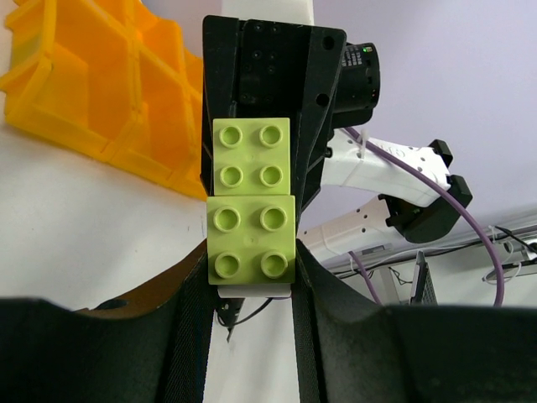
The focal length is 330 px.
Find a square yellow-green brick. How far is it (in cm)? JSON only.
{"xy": [250, 234], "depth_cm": 12.3}
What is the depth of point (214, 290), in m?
0.128
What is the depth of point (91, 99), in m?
0.452
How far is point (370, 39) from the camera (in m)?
0.660
